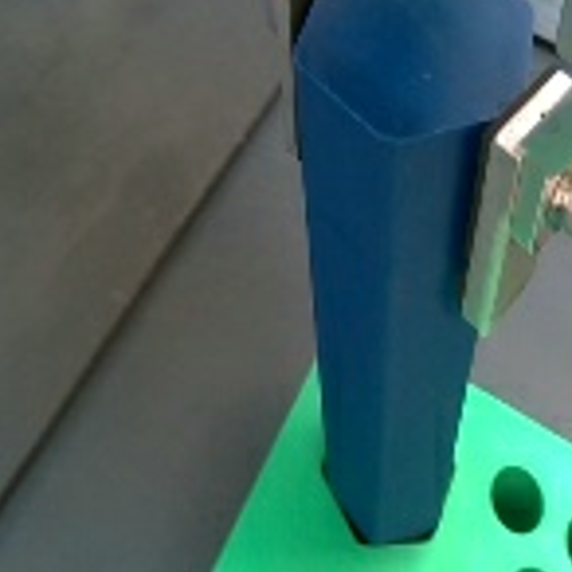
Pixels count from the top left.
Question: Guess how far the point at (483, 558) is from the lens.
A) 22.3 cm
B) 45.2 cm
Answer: A

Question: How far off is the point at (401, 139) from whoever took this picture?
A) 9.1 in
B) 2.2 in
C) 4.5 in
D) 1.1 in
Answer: C

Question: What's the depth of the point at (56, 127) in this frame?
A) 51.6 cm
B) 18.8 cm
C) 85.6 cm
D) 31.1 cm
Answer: D

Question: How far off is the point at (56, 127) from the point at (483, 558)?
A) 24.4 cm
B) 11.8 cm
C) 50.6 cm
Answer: A

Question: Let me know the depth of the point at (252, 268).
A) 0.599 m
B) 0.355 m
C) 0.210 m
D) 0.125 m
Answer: B

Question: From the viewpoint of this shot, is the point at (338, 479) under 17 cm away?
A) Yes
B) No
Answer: B

